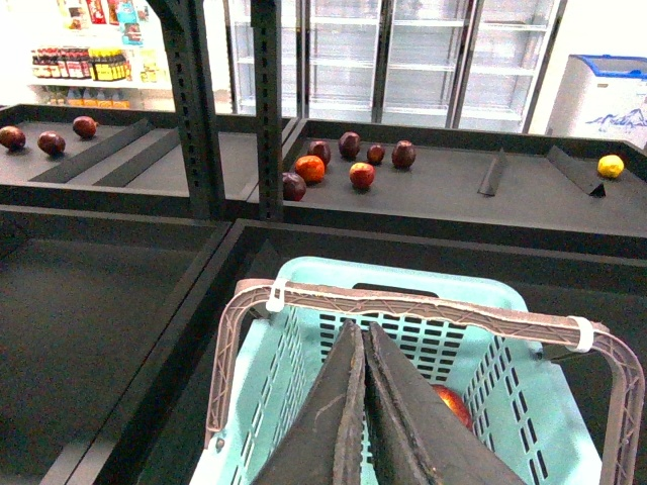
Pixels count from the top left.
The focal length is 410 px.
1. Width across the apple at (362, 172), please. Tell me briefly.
Around 7.5 cm, I'd say.
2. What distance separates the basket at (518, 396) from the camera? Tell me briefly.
It's 39.4 cm away.
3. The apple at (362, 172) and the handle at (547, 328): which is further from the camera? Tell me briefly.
The apple is more distant.
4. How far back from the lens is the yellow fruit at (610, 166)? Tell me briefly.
I'd estimate 130.7 cm.
